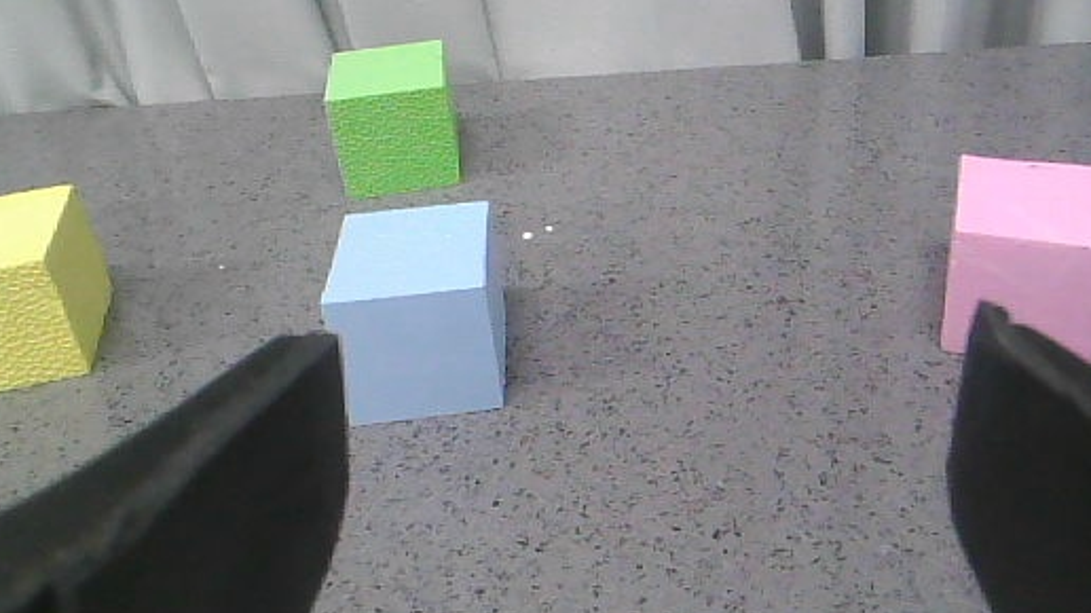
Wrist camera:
> With y pointing up, when moving the mouse from the yellow cube @ x=39, y=286 to the green cube @ x=392, y=110, is the vertical offset negative or positive?
Positive.
> Suppose a hand passes sideways just in front of the lens, blocking the yellow cube @ x=39, y=286 earlier than the green cube @ x=392, y=110. From which side, left or right, did it enter?
Left.
> If a card slides sideways across the lens and the green cube @ x=392, y=110 is still visible after the yellow cube @ x=39, y=286 is hidden, which side did the card come from, left or right?
Left.
